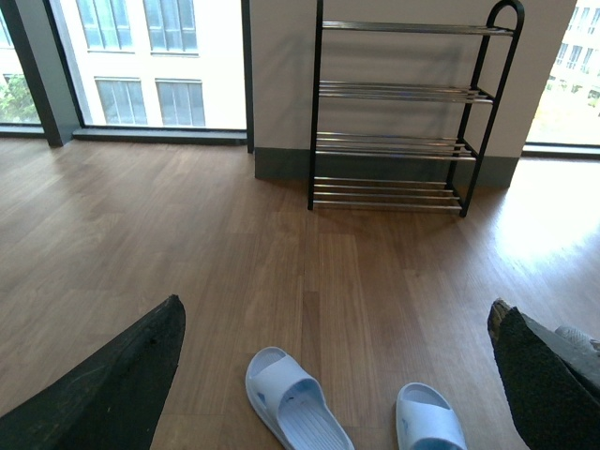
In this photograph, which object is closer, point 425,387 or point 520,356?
point 520,356

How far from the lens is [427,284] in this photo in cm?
87.5

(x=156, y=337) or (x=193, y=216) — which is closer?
(x=156, y=337)

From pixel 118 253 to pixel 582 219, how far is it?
52.74 inches

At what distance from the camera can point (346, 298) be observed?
0.83 m

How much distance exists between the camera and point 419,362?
2.293 feet

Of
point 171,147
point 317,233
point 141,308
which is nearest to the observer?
point 141,308

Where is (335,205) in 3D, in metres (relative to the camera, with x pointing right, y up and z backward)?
(0.113, 0.077, -1.194)

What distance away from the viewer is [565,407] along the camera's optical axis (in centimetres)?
7.4

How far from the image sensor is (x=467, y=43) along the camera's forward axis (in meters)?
1.08

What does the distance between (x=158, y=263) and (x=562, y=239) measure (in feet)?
3.58

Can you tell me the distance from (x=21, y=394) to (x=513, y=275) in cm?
104.2

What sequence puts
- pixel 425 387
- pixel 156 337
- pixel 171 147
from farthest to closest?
pixel 171 147
pixel 425 387
pixel 156 337

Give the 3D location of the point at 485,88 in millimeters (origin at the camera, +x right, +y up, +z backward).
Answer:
(580, 442, -1159)

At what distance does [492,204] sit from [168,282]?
3.297 ft

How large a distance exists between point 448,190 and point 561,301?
546 mm

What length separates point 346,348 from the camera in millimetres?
723

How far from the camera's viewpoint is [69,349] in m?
0.70

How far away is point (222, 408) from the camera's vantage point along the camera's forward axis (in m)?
0.62

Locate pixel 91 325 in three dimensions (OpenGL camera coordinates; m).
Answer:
(-0.423, -0.195, -0.755)

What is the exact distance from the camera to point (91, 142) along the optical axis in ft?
5.53

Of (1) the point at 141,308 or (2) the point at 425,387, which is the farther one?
(1) the point at 141,308

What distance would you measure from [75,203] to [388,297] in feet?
3.34
